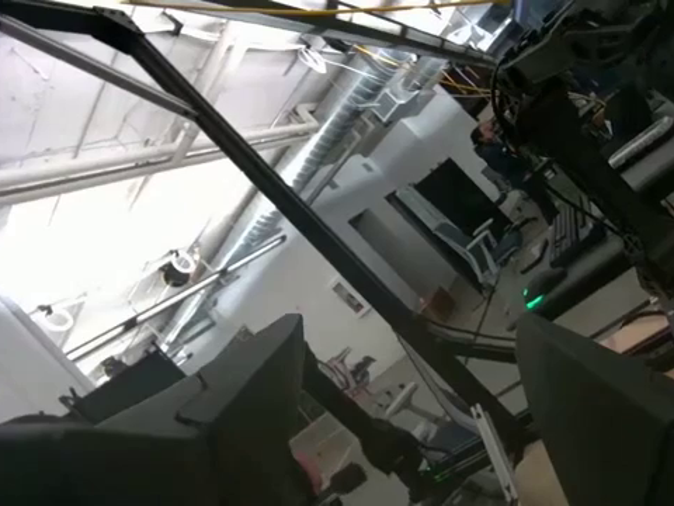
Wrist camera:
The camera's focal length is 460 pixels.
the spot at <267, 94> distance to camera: 4.16 m.
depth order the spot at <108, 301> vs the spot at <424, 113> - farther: The spot at <424, 113>.
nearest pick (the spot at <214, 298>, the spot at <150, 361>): The spot at <150, 361>.
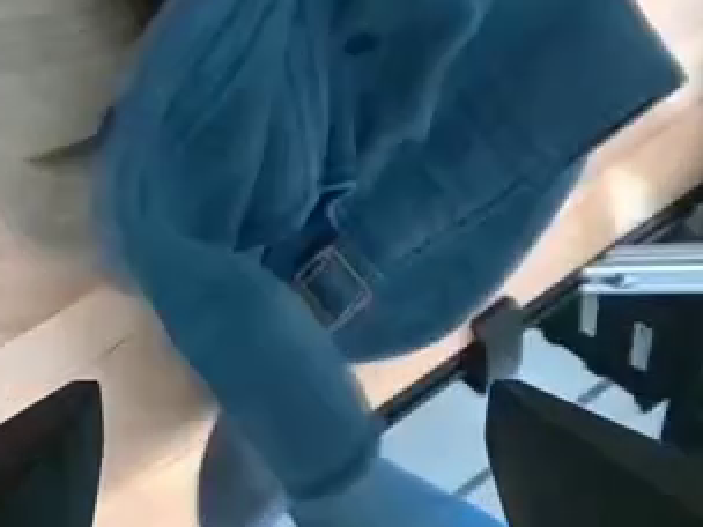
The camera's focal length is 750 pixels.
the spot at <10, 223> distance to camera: 0.21 m.
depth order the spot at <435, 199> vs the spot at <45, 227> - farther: The spot at <435, 199>.
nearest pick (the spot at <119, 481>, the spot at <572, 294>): The spot at <119, 481>.
